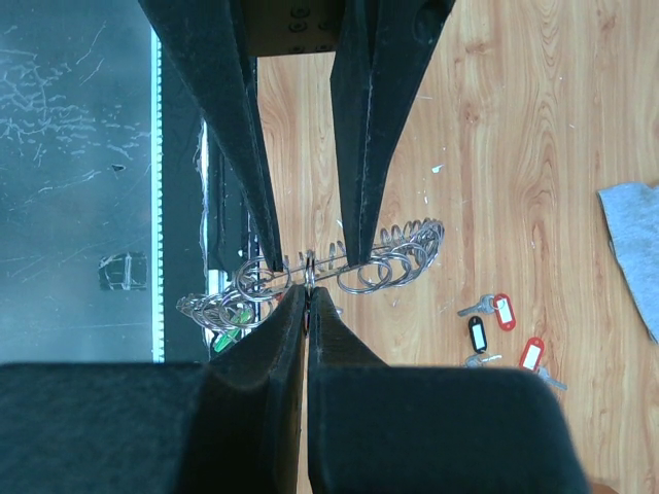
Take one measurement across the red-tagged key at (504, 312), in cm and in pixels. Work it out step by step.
Real span ≈ 4.7 cm
Endpoints: (499, 294), (509, 329)
Span in pixels = √((509 − 499)² + (329 − 294)²) = 36 px
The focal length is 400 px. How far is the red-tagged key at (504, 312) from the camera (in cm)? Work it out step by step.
Distance = focal length × real span / span in pixels = 400 × 4.7 / 36 = 52.2 cm
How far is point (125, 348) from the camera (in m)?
0.489
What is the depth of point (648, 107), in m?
0.529
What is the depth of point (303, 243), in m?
0.503
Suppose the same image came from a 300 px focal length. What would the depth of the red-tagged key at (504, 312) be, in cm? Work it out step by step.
Distance = focal length × real span / span in pixels = 300 × 4.7 / 36 = 39.2 cm
